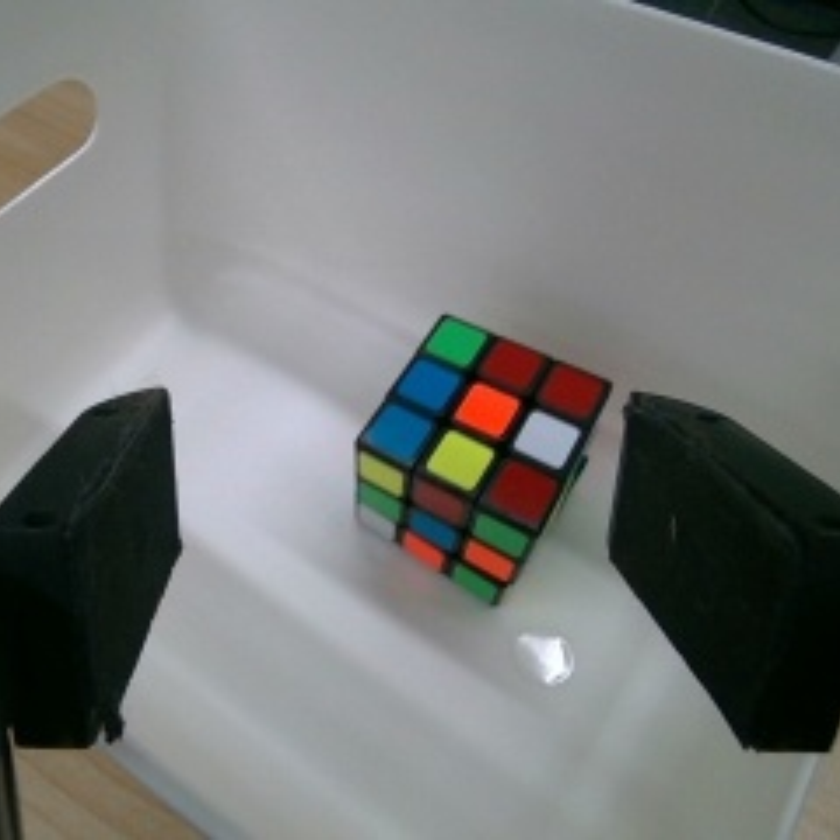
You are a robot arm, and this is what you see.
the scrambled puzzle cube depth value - 213 mm
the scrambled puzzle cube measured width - 56 mm
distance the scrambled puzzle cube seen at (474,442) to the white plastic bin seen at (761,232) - 89 mm
